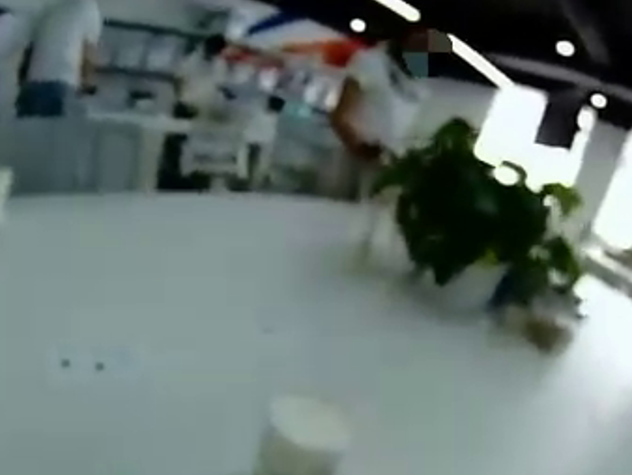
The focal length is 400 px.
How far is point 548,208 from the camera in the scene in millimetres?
557

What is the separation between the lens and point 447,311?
0.643 m

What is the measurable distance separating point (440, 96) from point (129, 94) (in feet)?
13.523

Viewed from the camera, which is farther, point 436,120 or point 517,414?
point 436,120

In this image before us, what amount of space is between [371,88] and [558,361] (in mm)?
1143

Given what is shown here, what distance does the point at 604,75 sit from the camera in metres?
3.369

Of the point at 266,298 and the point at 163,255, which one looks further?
the point at 163,255

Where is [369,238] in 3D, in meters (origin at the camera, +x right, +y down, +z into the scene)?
(0.099, 0.001, 0.744)

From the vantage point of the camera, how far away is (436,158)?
59.8cm

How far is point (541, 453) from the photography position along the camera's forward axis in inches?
12.89

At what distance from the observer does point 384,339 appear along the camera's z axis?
0.494 m

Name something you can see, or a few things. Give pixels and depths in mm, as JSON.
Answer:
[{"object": "white counter", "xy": [92, 348], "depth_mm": 334}, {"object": "upright paper cup", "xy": [300, 457], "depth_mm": 194}]

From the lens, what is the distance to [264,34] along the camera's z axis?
4.774 metres

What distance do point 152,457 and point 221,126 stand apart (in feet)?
8.708

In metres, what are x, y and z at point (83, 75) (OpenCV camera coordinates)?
(-1.325, -0.989, 1.866)

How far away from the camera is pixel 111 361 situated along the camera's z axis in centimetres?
32.6

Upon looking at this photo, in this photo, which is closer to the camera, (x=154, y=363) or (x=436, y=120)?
(x=154, y=363)

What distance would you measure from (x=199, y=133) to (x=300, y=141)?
2.455 ft
